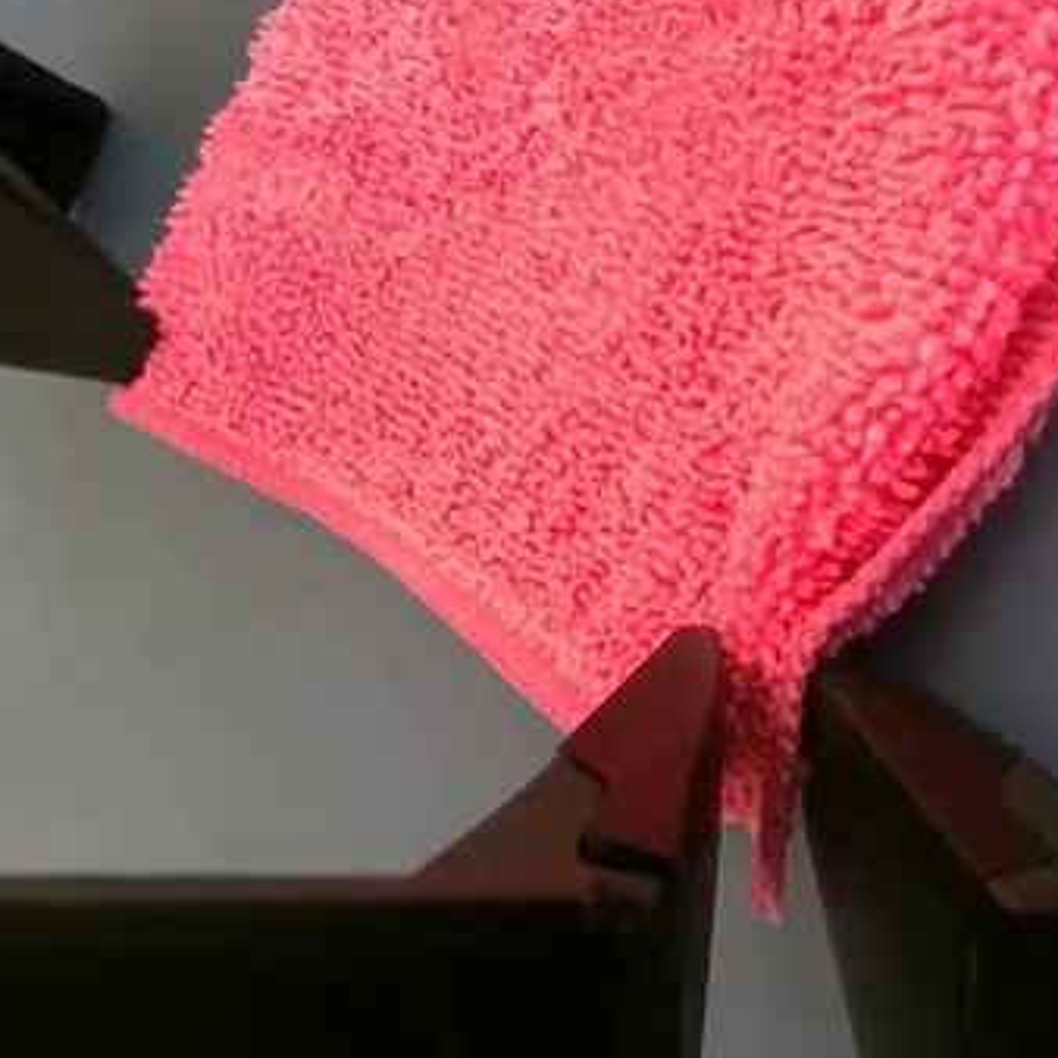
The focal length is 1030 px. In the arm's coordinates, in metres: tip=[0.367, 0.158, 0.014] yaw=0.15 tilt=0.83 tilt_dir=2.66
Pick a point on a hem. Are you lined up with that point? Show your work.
Hem: at (762, 824)
Where the gripper would land, going straight down: (751, 673)
Error right in the image ≈ 0.002 m
Error up in the image ≈ -0.015 m
Image right, in the arm's axes = (cos(yaw), sin(yaw)) = (cos(0.15), sin(0.15)) = (0.989, 0.149)
Image up, in the arm's axes = (-sin(yaw), cos(yaw)) = (-0.149, 0.989)
Move = error right × image right + error up × image up = 0.002 × (0.989, 0.149) + (-0.015) × (-0.149, 0.989) = (0.004, -0.015) m
Target = tip + move = (0.367, 0.158) + (0.004, -0.015) = (0.371, 0.143) m
Length of the move = √(0.004² + (-0.015)²) = 0.016 m
Lined up (within 0.02 m)? 0.016 < 0.02, so yes
